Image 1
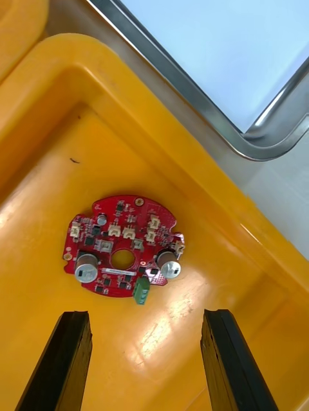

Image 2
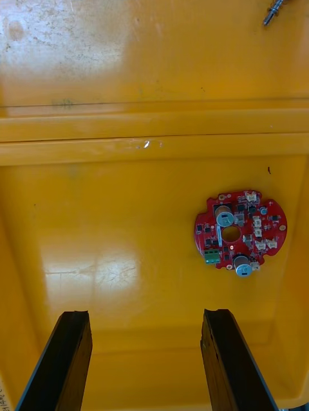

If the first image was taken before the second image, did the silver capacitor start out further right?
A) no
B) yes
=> A)
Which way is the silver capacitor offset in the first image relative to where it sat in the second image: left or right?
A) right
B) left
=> B)
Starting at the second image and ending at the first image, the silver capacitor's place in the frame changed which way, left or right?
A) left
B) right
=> A)
